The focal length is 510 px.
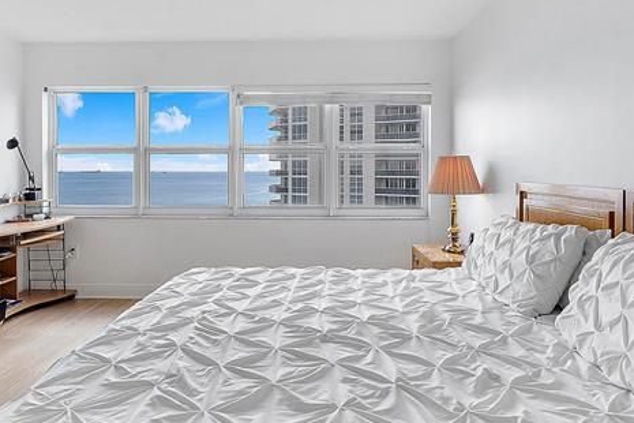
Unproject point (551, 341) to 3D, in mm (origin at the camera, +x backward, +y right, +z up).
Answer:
(-1829, 814, -447)

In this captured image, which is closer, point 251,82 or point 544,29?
point 544,29

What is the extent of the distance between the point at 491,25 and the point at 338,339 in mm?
2866

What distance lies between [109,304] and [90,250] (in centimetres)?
59

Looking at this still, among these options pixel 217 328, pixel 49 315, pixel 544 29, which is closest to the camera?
pixel 217 328

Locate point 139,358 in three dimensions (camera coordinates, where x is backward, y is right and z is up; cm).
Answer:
(-168, -58, -47)

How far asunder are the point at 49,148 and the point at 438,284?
4244 millimetres

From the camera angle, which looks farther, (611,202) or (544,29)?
(544,29)

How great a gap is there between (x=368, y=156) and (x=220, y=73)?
1686 millimetres

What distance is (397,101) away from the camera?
16.2 feet

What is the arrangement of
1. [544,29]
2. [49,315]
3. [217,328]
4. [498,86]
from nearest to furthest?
[217,328], [544,29], [498,86], [49,315]

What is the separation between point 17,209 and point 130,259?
3.87 ft

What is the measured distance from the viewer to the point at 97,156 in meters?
5.10

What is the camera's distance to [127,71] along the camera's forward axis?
16.0 feet

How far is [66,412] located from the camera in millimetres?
1324

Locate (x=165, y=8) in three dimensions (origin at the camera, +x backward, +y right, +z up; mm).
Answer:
(-3793, -1177, 1574)

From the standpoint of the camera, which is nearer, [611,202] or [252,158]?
[611,202]

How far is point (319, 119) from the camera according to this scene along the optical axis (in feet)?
16.5

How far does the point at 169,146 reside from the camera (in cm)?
507

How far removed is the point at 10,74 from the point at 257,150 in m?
2.45

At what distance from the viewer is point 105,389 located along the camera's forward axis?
1463mm

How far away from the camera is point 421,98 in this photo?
4.90m

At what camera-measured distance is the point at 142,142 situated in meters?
5.06
